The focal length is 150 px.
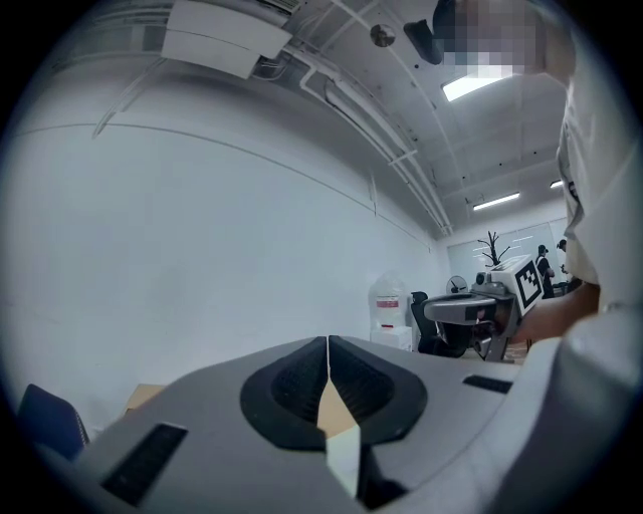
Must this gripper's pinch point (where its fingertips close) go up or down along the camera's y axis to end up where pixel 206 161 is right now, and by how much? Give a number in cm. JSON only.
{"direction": "up", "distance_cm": 63.2}

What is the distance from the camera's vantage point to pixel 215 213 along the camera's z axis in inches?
27.05

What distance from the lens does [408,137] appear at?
81.67 inches

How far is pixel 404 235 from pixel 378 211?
77.4cm

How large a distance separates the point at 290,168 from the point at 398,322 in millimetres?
1569

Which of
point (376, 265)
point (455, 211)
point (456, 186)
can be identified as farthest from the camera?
point (455, 211)

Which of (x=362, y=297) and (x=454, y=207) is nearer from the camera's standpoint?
(x=362, y=297)

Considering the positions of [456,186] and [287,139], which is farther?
[456,186]

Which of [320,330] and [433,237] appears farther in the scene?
[433,237]

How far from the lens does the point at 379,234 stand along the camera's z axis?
1.697m

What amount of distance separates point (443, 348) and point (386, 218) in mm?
1760

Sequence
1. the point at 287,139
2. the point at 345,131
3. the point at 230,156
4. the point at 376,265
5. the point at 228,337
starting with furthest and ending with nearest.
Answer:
the point at 345,131, the point at 376,265, the point at 287,139, the point at 230,156, the point at 228,337

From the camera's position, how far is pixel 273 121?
104.9 centimetres

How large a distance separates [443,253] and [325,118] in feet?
14.762

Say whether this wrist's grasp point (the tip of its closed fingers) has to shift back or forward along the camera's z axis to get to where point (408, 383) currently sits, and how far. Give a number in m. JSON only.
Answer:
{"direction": "back", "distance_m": 0.059}

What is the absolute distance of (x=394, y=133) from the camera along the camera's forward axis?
1.238 meters

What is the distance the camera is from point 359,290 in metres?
1.279

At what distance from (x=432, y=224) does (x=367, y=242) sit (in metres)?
3.691

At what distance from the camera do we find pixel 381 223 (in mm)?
1798

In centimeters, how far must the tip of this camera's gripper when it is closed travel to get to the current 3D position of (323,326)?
95.9

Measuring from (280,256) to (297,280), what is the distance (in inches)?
7.24

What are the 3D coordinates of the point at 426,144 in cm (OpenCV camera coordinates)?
(192.9, -215.9, 212.3)

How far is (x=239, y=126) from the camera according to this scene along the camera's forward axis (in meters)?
0.834

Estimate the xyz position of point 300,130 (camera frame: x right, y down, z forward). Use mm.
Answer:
(-235, -1294, 1246)

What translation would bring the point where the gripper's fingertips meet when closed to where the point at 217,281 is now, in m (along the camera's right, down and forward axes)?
(-0.528, 0.062, 0.534)

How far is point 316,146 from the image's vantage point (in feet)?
4.393

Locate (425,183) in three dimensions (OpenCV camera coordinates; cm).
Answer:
(155.1, -115.1, 192.6)
